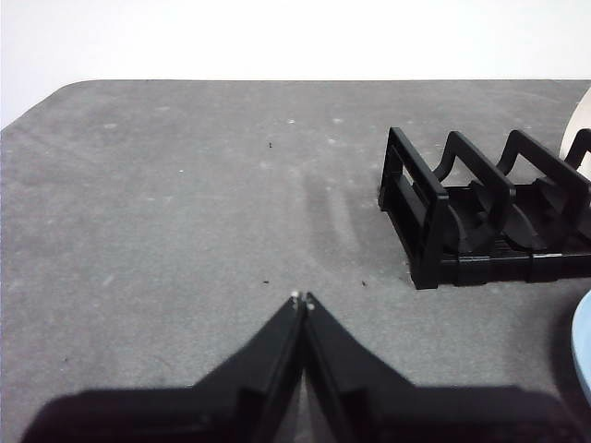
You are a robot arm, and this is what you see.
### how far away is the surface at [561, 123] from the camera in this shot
60.7 centimeters

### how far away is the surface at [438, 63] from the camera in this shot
77.8 centimeters

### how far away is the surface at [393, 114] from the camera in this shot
62.1 centimeters

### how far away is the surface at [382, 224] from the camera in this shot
37.8 centimeters

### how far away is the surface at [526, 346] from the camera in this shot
26.7 centimeters

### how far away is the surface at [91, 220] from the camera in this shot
37.1 centimeters

